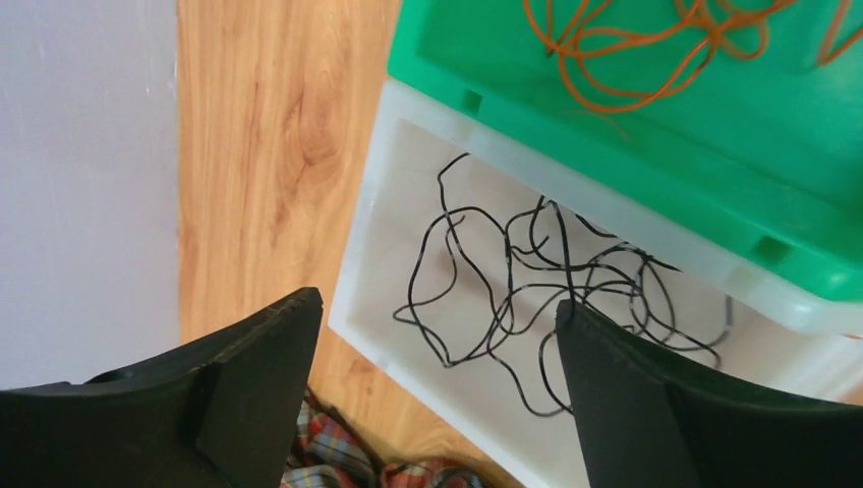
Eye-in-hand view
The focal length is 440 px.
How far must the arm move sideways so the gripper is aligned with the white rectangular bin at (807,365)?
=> right 4.6 inches
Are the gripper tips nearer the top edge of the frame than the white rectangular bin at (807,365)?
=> yes
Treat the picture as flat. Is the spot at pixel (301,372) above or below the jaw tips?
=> below
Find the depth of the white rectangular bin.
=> 5.4 inches
